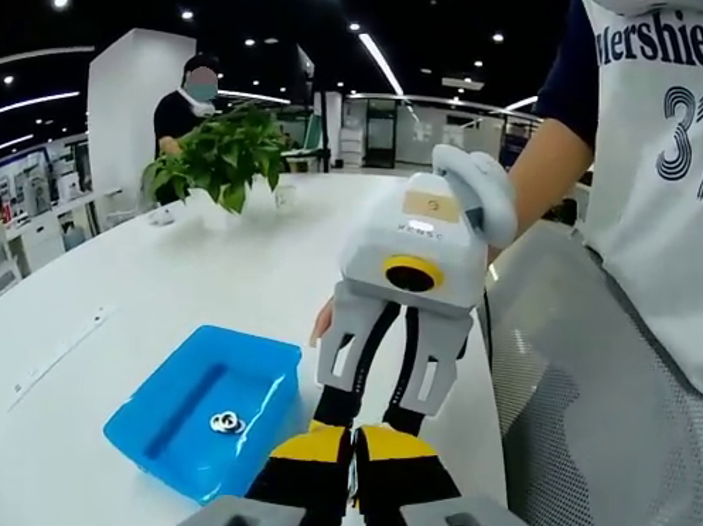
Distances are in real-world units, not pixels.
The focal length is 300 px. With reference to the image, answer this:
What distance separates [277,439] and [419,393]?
0.149 metres

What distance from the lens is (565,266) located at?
1.008 ft

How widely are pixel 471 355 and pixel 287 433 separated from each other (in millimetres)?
233

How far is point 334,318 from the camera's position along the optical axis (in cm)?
17.6

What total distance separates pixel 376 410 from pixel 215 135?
27.67 inches

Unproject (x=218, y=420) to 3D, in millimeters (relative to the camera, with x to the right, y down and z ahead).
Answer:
(-123, 141, 226)

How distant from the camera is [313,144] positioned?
73.85 inches

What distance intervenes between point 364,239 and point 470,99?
6.511m

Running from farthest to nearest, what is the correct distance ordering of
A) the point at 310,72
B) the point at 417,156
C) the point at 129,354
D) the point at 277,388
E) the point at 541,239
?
the point at 417,156, the point at 310,72, the point at 541,239, the point at 129,354, the point at 277,388

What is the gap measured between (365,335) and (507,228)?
98mm

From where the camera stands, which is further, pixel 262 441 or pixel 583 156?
pixel 583 156

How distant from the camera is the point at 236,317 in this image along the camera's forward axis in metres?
0.394

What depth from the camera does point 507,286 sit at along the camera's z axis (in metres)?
0.402

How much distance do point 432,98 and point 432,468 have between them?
6466mm

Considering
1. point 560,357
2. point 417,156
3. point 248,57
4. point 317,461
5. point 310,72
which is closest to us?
point 317,461

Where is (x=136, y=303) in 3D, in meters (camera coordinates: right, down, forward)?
(-0.369, 0.059, 0.414)

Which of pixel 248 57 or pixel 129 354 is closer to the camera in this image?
pixel 129 354

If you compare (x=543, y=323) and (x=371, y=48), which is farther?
(x=371, y=48)

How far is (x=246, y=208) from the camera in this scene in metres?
0.994

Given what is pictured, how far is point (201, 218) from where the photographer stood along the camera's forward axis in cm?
90.4

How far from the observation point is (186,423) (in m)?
0.220

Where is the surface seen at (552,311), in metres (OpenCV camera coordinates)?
(0.247, 0.054, 0.305)

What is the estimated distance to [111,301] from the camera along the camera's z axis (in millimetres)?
412
